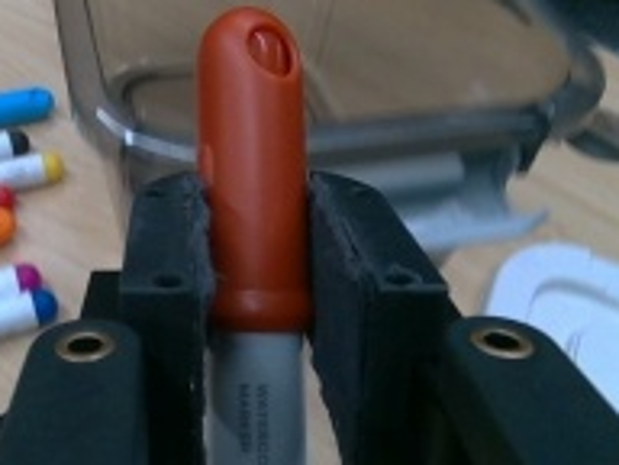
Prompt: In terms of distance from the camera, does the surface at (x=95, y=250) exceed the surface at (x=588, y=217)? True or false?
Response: False.

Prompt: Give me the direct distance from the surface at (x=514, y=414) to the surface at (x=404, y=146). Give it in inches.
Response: 5.5

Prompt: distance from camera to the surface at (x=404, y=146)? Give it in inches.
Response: 7.7

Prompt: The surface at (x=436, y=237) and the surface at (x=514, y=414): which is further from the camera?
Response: surface at (x=436, y=237)

